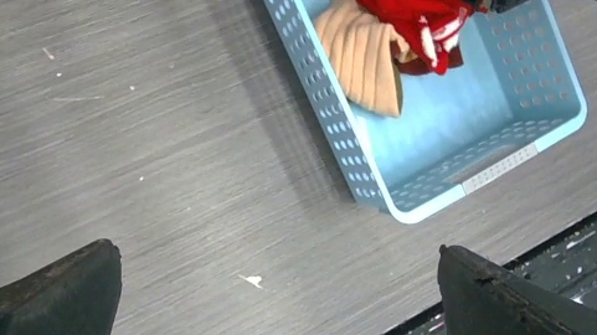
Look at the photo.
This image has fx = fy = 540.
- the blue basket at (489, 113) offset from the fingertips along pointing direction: 30.7 cm
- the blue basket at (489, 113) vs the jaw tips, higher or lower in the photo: higher
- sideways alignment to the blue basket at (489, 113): right by 20.1 cm
